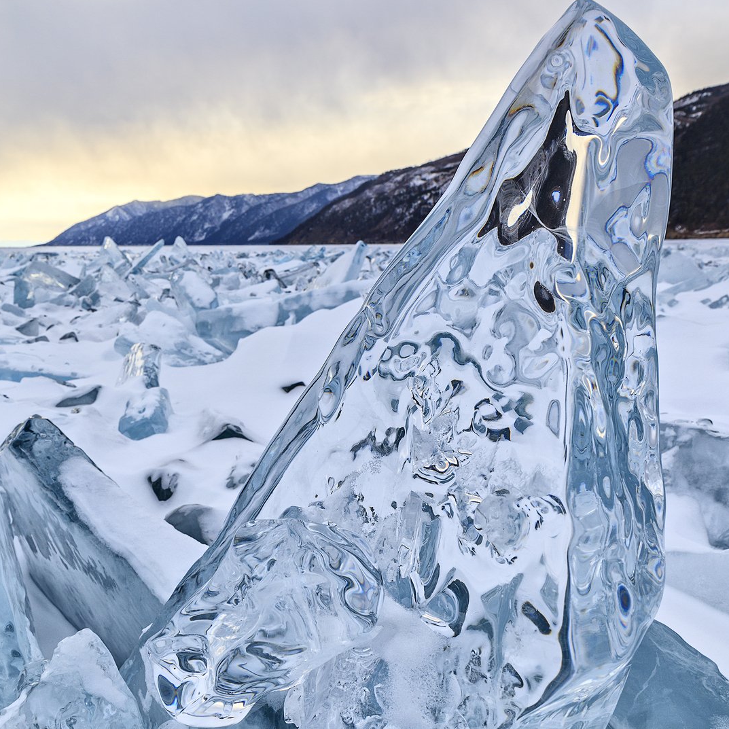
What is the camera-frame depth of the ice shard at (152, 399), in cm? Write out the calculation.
Edges: (144, 343), (139, 440)
True span parallel to the image plane ≈ 24.8 cm
Span in pixels = sqrt((144 - 139)^2 + (440 - 343)^2) = 97 px
Focal length ≈ 760 px
Depth = focal length * true span / span in pixels = 760 * 24.8 / 97 = 194.3 cm
